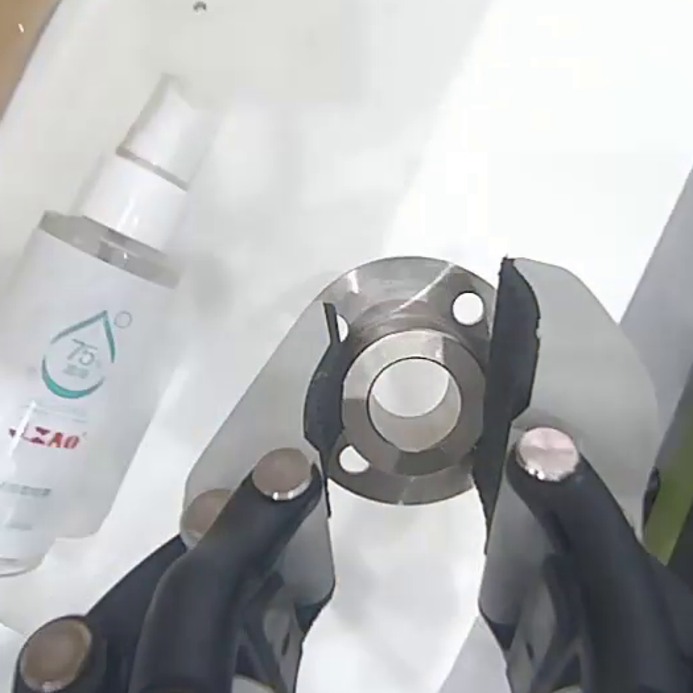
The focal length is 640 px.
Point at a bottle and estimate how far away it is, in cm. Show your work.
Pixel: (27, 460)
Edge pixels: (5, 299), (166, 375)
Apparent size = sqrt((166 - 5)^2 + (375 - 299)^2) = 178 px
Physical size: about 4.9 cm
Distance = focal length * physical size / apparent size = 640 * 4.9 / 178 = 17.6 cm
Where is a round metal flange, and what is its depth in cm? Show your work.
Pixel: (401, 310)
Edge pixels: (387, 502), (411, 257)
Apparent size = sqrt((411 - 387)^2 + (502 - 257)^2) = 246 px
Physical size: about 4.8 cm
Distance = focal length * physical size / apparent size = 640 * 4.8 / 246 = 12.5 cm
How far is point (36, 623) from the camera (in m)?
0.20
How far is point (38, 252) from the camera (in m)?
0.17
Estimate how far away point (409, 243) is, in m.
0.20
